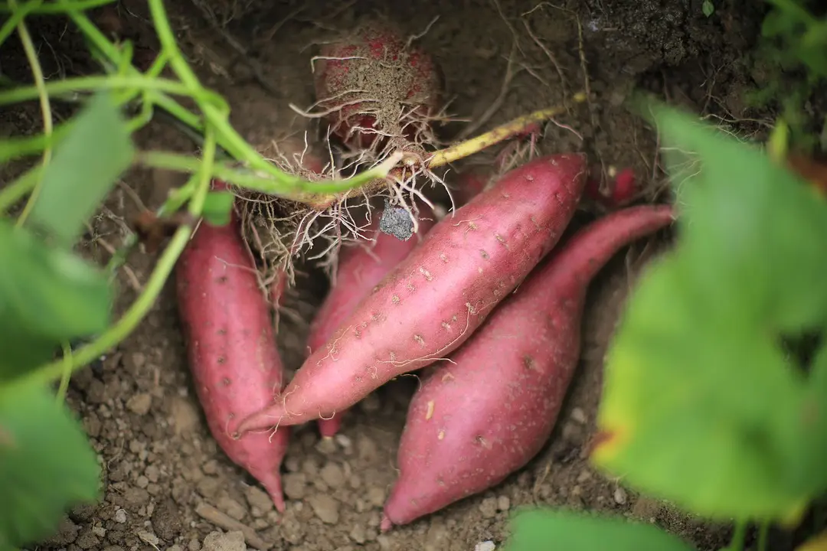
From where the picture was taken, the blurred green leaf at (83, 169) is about 33.3 cm away.
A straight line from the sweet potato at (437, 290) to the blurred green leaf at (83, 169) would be 19.3 cm long.
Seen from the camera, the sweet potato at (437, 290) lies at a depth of 47.4 cm.
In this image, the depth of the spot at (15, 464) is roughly 33.6 cm.
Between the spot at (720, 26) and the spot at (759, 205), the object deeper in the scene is the spot at (720, 26).
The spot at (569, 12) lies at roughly 49.1 cm from the camera.
